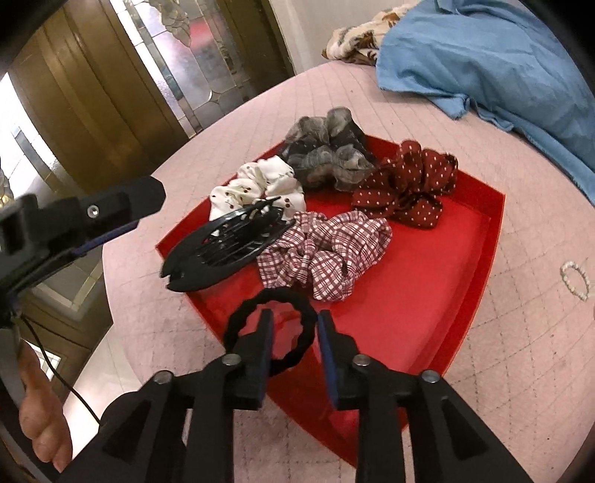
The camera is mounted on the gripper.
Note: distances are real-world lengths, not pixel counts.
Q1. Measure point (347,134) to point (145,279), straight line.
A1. 275 mm

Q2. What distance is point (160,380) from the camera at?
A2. 61 mm

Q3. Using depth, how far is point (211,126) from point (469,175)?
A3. 526 mm

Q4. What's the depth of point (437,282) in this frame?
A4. 147 mm

